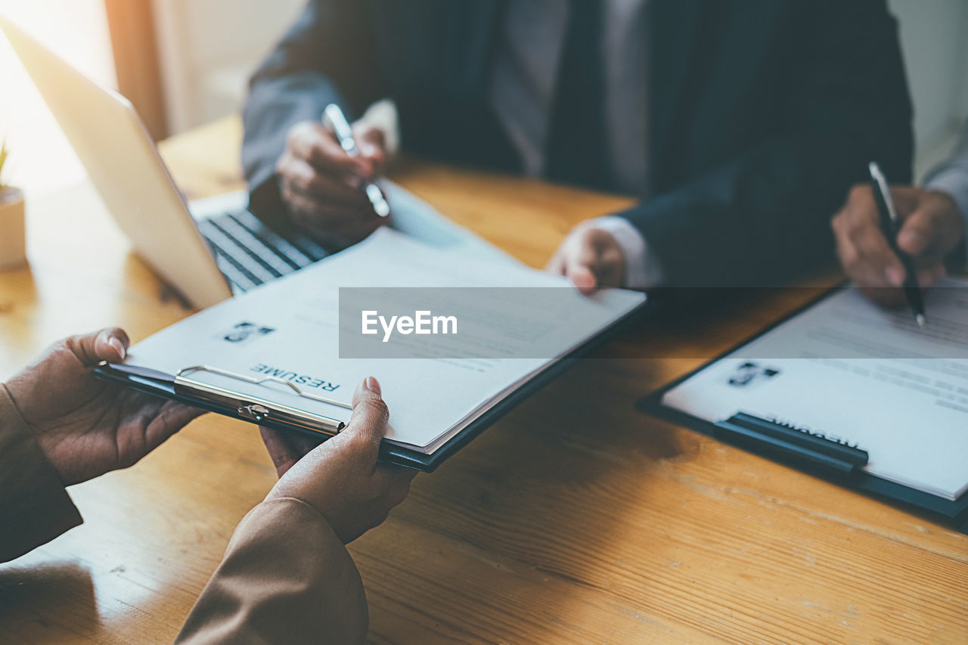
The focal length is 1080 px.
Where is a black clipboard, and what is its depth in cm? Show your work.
Position in the image: (388, 451)
Endpoints: (94, 374), (643, 312)
Apparent size = sqrt((643 - 94)^2 + (374 - 312)^2) = 552 px
True size ≈ 33.1 cm
Distance = focal length * true size / apparent size = 1080 * 33.1 / 552 = 64.8 cm
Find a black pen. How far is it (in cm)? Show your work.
Position in the image: (891, 235)
Endpoints: (871, 162), (922, 327)
Apparent size = sqrt((922 - 871)^2 + (327 - 162)^2) = 173 px
True size ≈ 14.2 cm
Distance = focal length * true size / apparent size = 1080 * 14.2 / 173 = 88.6 cm
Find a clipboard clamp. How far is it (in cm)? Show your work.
Position in the image: (258, 404)
Endpoints: (176, 376), (345, 423)
Apparent size = sqrt((345 - 176)^2 + (423 - 376)^2) = 175 px
True size ≈ 10.2 cm
Distance = focal length * true size / apparent size = 1080 * 10.2 / 175 = 62.9 cm
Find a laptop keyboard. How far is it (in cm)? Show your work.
Position in the image: (255, 249)
Endpoints: (201, 234), (321, 258)
Apparent size = sqrt((321 - 201)^2 + (258 - 234)^2) = 122 px
True size ≈ 10.8 cm
Distance = focal length * true size / apparent size = 1080 * 10.8 / 122 = 95.6 cm
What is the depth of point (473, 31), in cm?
124.0
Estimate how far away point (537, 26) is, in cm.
125.8
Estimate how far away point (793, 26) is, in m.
1.091
